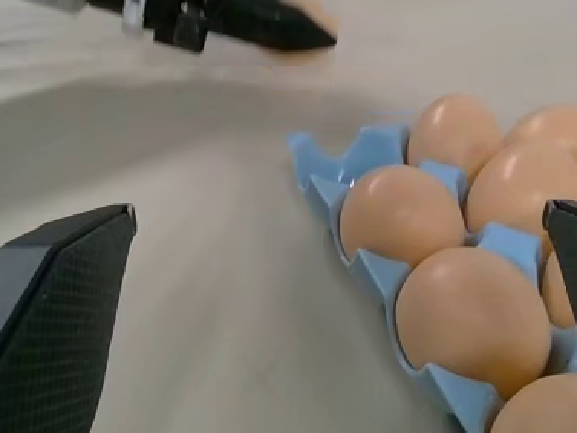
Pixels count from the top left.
Which has the larger distance to the camera, the surface at [74, 254] or the surface at [312, 426]?
A. the surface at [74, 254]
B. the surface at [312, 426]
B.
how far the surface at [446, 338] from the surface at [205, 117]
A. 39.3 cm
B. 11.6 cm
C. 21.3 cm
C.
Tell me how far it is between the surface at [312, 426] and the surface at [74, 254].
A. 11.6 cm
B. 8.0 cm
A.
I need to know if the surface at [29, 77] is closer than 60 cm to the camera.
A. No
B. Yes
B.
please estimate depth for the surface at [205, 117]
A. 33.5 cm
B. 16.3 cm
C. 8.0 cm
D. 3.9 cm
A.
What is the distance between the surface at [328, 207] and the surface at [107, 337], measured point to point?
A. 22.8 cm
B. 13.2 cm
B.
